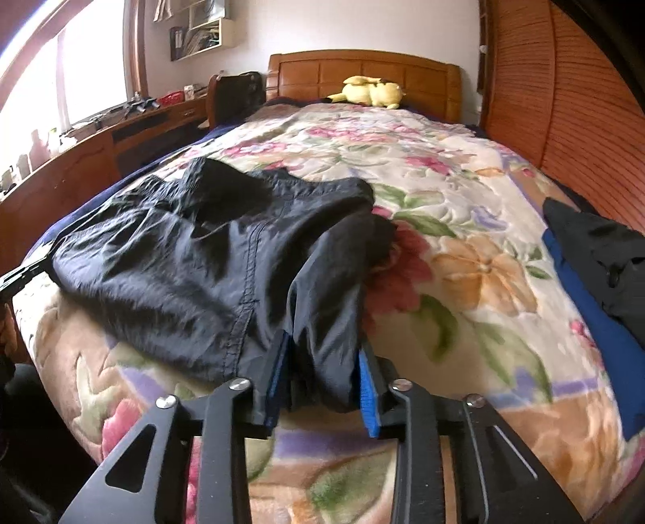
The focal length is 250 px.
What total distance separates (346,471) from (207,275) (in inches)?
7.20

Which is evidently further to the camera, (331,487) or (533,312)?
(533,312)

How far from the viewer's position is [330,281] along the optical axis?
0.132m

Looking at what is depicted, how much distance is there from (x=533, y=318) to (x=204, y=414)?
1.028 ft

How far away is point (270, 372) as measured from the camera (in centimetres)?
8.5

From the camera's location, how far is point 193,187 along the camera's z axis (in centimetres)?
27.3

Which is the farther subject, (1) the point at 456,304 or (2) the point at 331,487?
(1) the point at 456,304

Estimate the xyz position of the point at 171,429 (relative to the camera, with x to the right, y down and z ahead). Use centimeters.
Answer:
(-4.3, 4.5, 5.2)

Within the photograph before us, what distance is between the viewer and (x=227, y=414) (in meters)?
0.061

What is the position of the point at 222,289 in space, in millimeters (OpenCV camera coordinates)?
(-78, 14, 188)

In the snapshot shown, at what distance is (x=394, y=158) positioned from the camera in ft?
2.032

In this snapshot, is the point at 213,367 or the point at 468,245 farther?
the point at 468,245

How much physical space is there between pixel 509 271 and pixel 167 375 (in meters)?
0.391

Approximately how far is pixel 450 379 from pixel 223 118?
4.867 ft

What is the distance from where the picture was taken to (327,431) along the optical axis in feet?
0.487

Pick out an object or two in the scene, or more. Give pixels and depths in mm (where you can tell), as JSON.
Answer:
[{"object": "black garment", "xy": [605, 254]}, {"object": "trousers", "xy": [226, 258], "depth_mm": 206}, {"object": "blue cloth", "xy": [610, 342]}]

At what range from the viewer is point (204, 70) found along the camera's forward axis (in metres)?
1.437

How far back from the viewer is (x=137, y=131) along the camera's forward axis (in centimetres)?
97.2
